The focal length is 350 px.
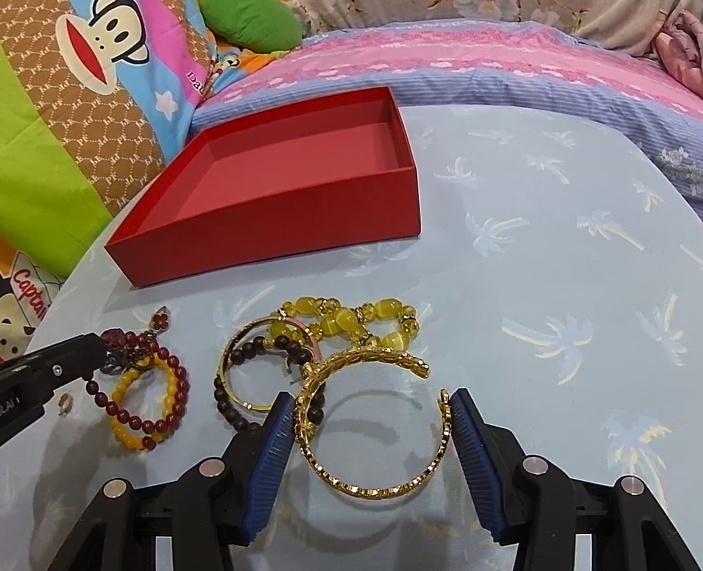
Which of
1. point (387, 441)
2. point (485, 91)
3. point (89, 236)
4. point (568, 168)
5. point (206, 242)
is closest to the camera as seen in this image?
point (387, 441)

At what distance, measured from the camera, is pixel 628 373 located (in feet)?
0.42

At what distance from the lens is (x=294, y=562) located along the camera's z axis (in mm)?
108

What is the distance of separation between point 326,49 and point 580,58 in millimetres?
643

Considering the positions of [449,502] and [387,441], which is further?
[387,441]

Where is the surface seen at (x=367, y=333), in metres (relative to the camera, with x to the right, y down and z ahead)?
(0.008, 0.024, 0.175)

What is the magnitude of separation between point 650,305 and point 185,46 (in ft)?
2.67

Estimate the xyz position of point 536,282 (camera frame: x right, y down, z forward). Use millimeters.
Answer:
(107, -3, 182)

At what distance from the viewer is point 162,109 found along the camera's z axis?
1.512 ft

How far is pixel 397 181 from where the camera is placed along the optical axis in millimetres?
195

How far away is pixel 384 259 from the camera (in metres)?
0.22

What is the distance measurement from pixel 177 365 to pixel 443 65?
569 mm

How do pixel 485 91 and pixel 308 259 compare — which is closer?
pixel 308 259

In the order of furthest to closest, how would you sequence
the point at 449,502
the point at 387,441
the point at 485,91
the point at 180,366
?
the point at 485,91 > the point at 180,366 > the point at 387,441 > the point at 449,502

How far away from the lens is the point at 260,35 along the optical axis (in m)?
0.77

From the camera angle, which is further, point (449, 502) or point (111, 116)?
point (111, 116)

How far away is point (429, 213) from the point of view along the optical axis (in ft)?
0.80

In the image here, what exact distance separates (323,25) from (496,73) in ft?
3.01

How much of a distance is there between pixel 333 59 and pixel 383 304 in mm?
670

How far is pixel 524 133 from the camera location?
0.32 metres

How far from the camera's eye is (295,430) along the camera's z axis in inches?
4.54

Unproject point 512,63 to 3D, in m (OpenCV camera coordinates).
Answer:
(0.277, -0.407, 0.480)

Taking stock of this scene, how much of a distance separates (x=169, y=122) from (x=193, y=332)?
1.504 feet
